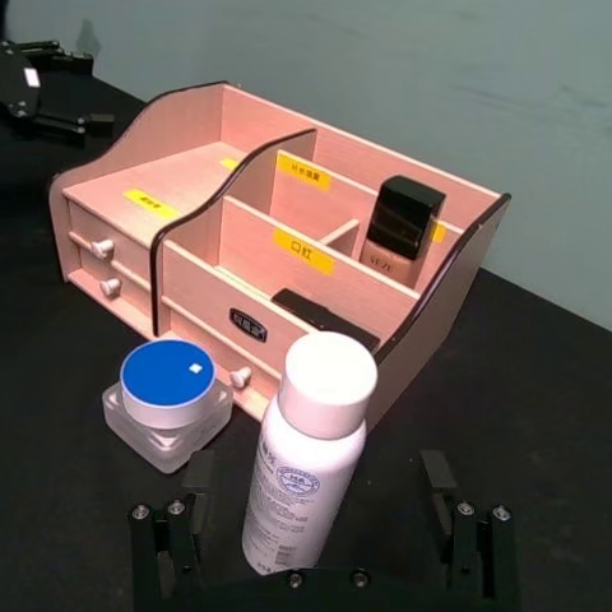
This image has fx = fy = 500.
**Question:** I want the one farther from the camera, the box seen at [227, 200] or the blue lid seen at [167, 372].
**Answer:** The box.

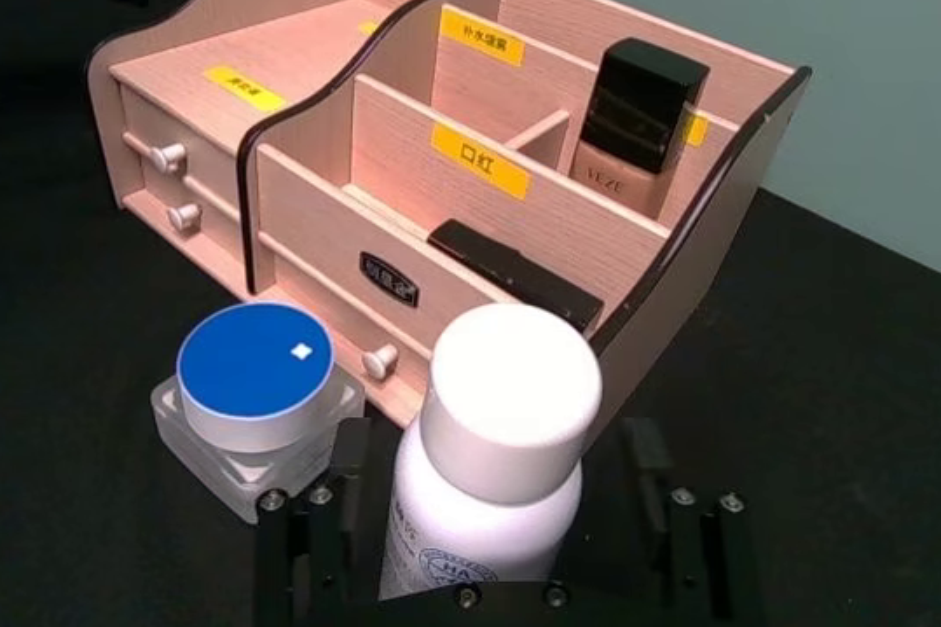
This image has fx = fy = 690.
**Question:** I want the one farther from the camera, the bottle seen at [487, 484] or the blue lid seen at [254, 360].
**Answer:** The blue lid.

